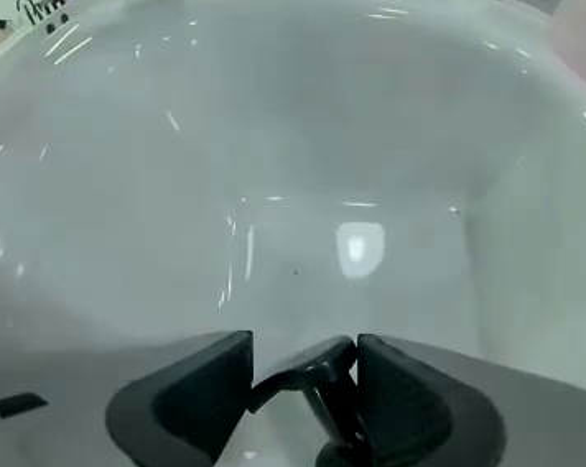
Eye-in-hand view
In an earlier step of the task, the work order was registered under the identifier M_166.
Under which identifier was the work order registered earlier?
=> The work order was registered under the identifier M_166.
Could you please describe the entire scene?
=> The camera looks into a pale, glossy basin whose smooth surface reflects several bright highlights. Two dark gripper fingers extend from the bottom edge, with a shiny black part visible between them. A fragment of dark lettering appears in the upper left corner.
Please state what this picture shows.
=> The picture shows the inside of a glossy white basin, with a black gripper at the bottom of the view.
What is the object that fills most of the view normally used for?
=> Holding water or washing items.
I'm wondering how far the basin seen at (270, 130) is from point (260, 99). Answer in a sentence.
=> The distance is about 2 cm.
